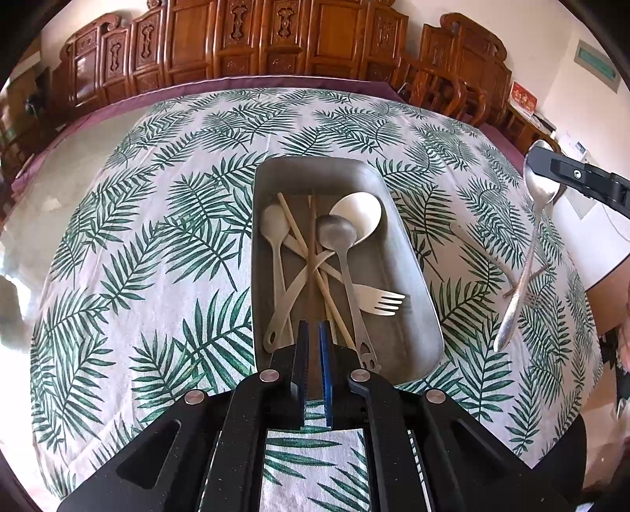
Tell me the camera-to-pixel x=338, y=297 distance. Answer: roughly 7.9 inches
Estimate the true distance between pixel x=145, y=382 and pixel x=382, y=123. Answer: roughly 21.4 inches
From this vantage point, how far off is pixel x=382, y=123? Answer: roughly 16.2 inches
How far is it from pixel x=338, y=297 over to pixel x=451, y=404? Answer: roughly 5.6 inches
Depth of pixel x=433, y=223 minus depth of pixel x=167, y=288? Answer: roughly 3.4 inches
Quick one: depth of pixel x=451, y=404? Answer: roughly 2.4 inches
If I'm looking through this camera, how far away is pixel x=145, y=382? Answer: roughly 5.7 inches
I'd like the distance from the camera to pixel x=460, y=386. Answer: roughly 6.9 inches
